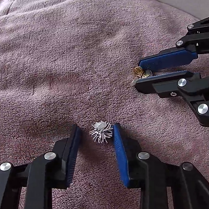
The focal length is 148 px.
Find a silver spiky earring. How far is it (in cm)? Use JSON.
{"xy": [101, 132], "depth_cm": 11.3}
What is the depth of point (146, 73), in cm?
13.8
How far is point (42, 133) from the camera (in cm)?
11.3
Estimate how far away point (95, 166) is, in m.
0.101
